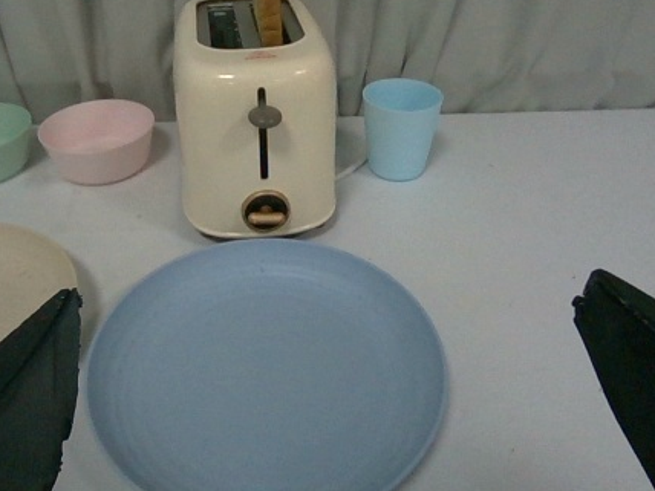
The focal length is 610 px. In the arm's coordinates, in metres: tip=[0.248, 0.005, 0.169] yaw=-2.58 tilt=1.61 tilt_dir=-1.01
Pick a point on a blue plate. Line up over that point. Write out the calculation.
Blue plate: pixel (268, 380)
Going straight down, the gripper lands: below the picture
Offset right in the picture ≈ -0.007 m
Offset up in the picture ≈ 0.202 m
Picture right, in the arm's axes = (cos(yaw), sin(yaw)) = (cos(-2.58), sin(-2.58)) = (-0.846, -0.533)
Picture up, in the arm's axes = (-sin(yaw), cos(yaw)) = (0.533, -0.846)
Move = offset right · picture right + offset up · picture up = -0.007 · (-0.846, -0.533) + 0.202 · (0.533, -0.846) = (0.114, -0.167) m
Target = tip + move = (0.248, 0.005) + (0.114, -0.167) = (0.362, -0.162) m
Distance to move = √(0.114² + (-0.167)²) = 0.202 m
Already lined up (within 0.02 m)? 0.202 ≥ 0.02, so no
